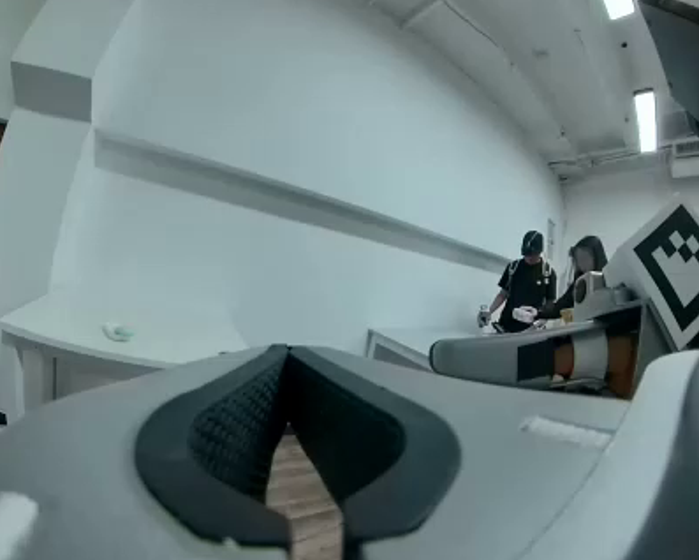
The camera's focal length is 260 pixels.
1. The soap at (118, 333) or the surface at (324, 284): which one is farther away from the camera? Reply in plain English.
Of the two, the soap at (118, 333) and the surface at (324, 284), the farther is the surface at (324, 284).
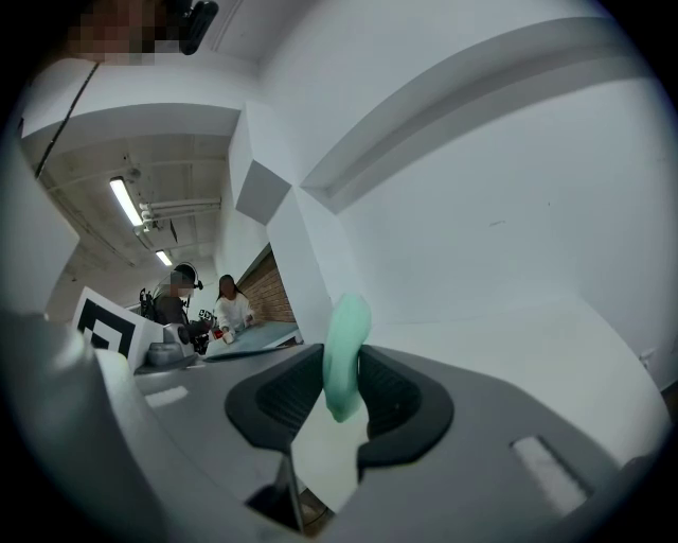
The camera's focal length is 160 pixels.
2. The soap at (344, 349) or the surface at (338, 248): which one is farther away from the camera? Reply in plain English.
Of the two, the soap at (344, 349) and the surface at (338, 248), the farther is the surface at (338, 248).
